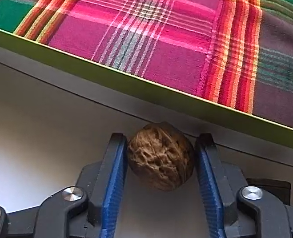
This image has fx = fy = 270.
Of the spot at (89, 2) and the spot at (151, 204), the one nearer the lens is the spot at (151, 204).
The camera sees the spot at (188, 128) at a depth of 12.7 centimetres.
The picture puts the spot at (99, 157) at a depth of 13.1 centimetres.
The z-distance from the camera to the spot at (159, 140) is 11.0 centimetres.
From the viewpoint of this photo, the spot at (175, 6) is 17.7 centimetres away.
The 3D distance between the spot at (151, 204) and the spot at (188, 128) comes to 4.0 centimetres.
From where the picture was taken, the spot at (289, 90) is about 15.3 centimetres away.
